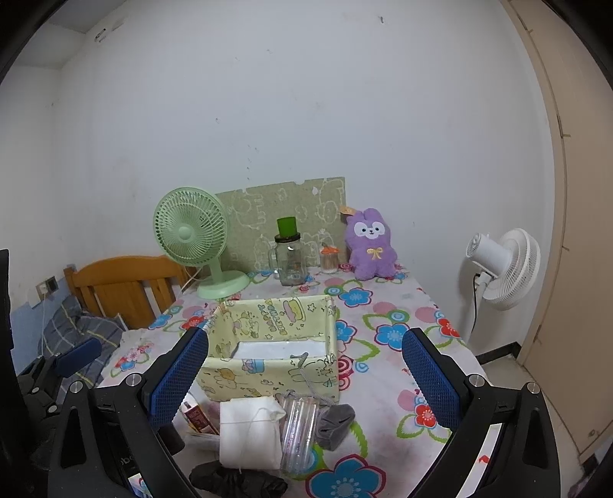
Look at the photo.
Query: By how much does the camera's distance to point (157, 161) exceed its distance to point (168, 211)?
Result: Depth difference is 16.0cm.
Query: What depth would a depth sensor at the camera report for point (202, 184)?
Result: Approximately 71.3cm.
Query: Distance of point (159, 369) relative to point (285, 222)?
Result: They're about 57.0cm apart.
Query: Judge whether point (290, 300) lies more than 20cm away from the camera.
Result: Yes.
